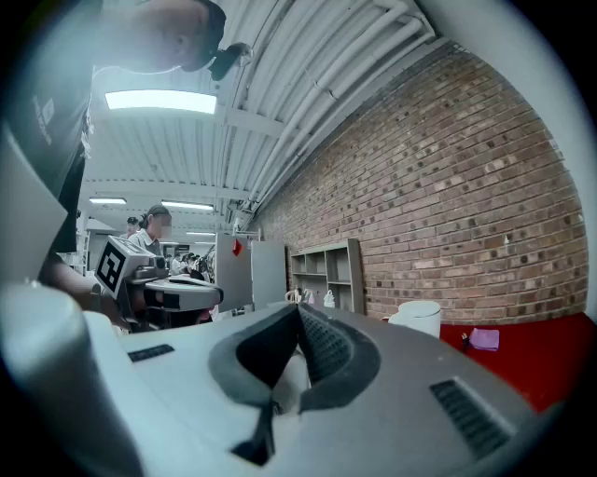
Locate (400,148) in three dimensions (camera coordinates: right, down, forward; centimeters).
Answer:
(69.9, -60.3, 74.7)

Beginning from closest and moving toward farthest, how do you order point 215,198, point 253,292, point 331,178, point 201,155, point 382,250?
1. point 382,250
2. point 331,178
3. point 253,292
4. point 201,155
5. point 215,198

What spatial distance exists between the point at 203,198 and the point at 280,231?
7.431 ft

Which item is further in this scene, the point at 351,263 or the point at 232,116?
the point at 232,116

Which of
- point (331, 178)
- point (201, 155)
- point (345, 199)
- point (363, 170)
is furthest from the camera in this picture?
point (201, 155)

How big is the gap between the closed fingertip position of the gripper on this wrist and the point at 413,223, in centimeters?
93.8

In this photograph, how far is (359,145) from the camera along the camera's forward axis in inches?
40.99

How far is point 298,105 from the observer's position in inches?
50.64

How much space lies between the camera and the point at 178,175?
2.167m

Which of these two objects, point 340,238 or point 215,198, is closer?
point 340,238

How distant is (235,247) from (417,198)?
5.531ft

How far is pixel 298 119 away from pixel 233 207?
9.477ft

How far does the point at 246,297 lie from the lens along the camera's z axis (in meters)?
1.594

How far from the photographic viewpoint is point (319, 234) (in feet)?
4.882

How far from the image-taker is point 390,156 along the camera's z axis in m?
0.819

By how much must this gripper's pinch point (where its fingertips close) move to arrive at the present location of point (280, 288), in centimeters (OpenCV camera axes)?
(-24.4, 66.7, 177.5)

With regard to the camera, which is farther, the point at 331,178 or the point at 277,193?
the point at 277,193

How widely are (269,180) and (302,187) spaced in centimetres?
68.6

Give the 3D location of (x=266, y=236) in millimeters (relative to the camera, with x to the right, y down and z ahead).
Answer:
(-692, -8, 2998)

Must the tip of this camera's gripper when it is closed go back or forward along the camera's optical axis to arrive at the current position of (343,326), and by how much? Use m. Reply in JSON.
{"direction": "back", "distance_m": 0.037}

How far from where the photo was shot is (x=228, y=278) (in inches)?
55.14

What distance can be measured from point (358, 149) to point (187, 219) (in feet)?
13.980

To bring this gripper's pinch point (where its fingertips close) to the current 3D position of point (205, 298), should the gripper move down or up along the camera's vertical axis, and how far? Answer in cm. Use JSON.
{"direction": "down", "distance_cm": 2.8}

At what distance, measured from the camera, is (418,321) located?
28.0cm

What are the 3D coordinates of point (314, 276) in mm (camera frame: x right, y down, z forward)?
(178, 431, 1490)

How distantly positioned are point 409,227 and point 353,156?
2.590ft

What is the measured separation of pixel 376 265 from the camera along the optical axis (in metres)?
0.922
